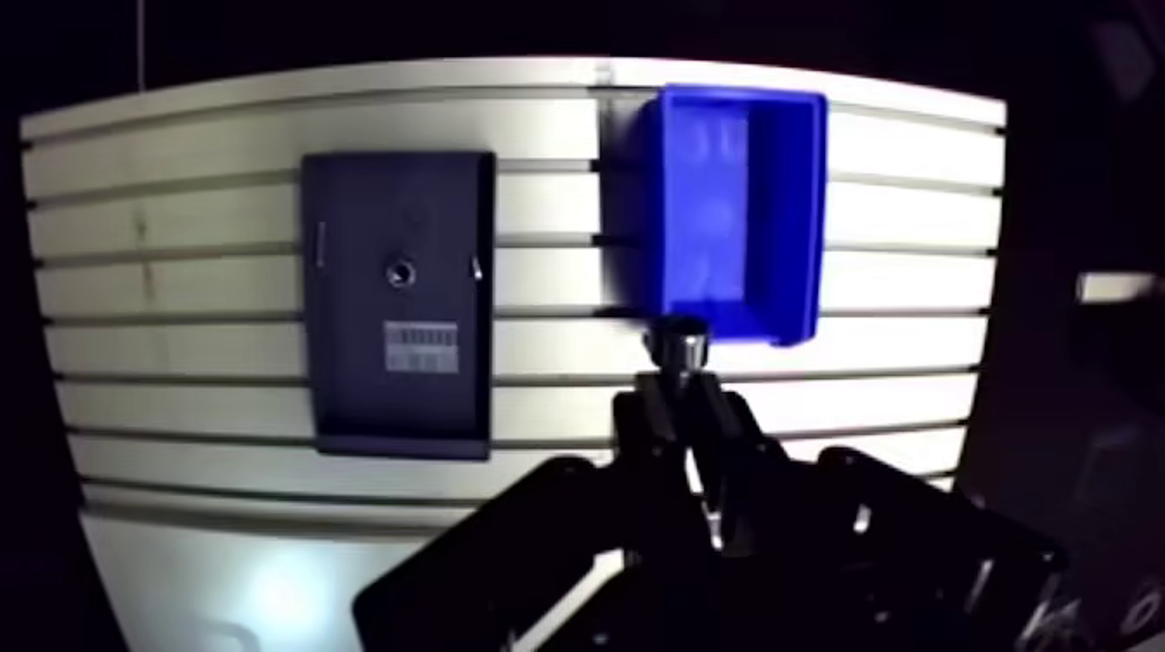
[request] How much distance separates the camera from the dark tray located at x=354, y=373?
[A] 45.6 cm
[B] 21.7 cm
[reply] A
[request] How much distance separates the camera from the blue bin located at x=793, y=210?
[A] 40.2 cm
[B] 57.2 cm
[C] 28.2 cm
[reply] A
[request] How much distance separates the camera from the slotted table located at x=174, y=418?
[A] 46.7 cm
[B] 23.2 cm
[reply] A
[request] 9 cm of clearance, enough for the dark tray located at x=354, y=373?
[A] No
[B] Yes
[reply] A
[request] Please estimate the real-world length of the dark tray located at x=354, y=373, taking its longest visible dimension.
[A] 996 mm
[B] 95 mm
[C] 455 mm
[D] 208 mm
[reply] D
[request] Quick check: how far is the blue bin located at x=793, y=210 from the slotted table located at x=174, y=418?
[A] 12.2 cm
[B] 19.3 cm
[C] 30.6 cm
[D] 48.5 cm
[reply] D
